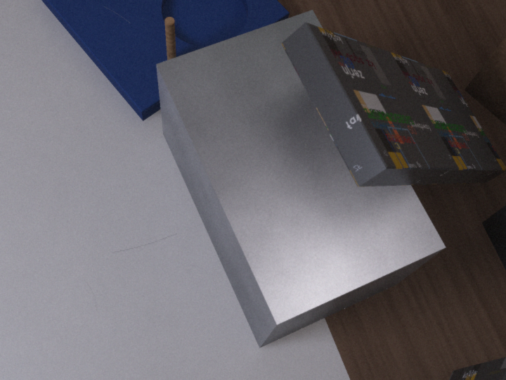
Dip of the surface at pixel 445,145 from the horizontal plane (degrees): 44 deg
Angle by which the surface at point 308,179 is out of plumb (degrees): 90 deg
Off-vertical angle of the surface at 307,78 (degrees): 44 deg
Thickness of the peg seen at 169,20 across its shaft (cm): 0.5 cm
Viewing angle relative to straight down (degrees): 21 deg
